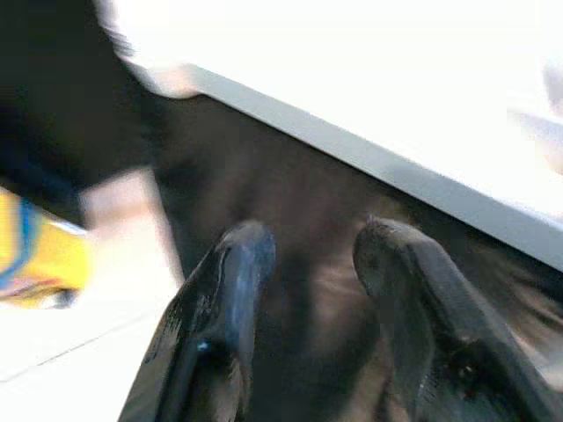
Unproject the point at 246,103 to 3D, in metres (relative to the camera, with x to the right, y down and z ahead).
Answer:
(-0.026, -0.072, 0.238)

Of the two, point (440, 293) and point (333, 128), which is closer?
point (440, 293)

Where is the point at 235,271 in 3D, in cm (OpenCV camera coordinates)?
(-1.0, 1.2, 7.1)

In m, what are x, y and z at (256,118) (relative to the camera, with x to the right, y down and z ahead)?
(-0.020, -0.065, 0.251)

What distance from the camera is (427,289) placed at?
6.5cm

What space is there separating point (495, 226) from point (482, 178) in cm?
2.6

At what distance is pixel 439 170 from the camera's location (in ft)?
0.59

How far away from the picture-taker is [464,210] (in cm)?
18.7

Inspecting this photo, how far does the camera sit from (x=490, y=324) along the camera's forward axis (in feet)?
0.19

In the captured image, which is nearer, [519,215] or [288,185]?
[519,215]

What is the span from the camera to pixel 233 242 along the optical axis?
79mm

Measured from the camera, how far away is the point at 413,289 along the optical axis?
0.223 ft

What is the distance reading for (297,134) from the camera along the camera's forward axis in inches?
9.02

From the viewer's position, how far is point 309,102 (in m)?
0.22

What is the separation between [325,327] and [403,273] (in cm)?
12.2

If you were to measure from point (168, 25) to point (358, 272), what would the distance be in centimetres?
20.3

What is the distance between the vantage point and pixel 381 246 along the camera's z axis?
0.09 meters

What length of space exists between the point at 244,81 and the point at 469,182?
0.489 ft

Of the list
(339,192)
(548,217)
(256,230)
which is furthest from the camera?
(339,192)

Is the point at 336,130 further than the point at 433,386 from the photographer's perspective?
Yes

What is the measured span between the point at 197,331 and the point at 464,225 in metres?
0.17

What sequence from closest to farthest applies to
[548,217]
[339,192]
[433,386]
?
[433,386] < [548,217] < [339,192]

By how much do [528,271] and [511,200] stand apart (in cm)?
4.0
